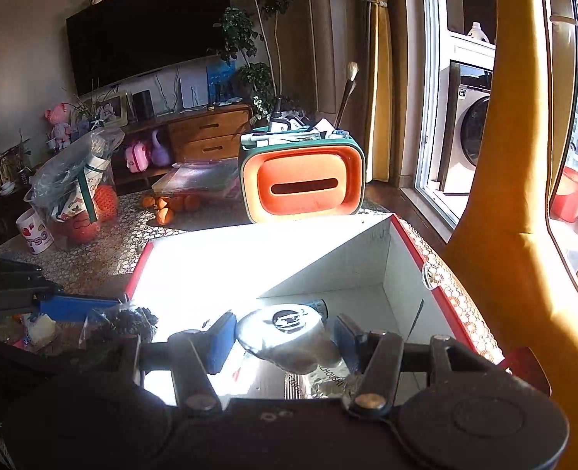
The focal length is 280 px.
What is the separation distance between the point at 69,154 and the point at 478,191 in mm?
818

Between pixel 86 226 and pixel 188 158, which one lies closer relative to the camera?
pixel 86 226

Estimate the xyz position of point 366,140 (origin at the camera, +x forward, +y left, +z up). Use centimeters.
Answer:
(147.5, -41.8, 51.5)

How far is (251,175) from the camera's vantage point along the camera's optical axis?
40.3 cm

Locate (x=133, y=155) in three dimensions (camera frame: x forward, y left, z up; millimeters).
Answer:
(1615, 996, 527)

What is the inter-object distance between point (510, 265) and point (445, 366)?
1.575 feet

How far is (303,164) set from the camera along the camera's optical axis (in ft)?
1.338

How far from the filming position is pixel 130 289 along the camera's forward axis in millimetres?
233

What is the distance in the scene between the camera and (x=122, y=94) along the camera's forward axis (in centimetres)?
163.7

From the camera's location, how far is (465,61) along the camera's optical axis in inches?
45.38

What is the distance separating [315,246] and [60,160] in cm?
54.5

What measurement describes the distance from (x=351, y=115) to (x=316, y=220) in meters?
1.431

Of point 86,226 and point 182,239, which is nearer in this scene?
point 182,239

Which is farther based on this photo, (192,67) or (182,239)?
(192,67)

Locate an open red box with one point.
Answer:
[440, 266]

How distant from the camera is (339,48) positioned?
1312mm

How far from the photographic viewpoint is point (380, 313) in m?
0.320

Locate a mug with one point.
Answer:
[36, 231]

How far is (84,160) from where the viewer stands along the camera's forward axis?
17.99 inches
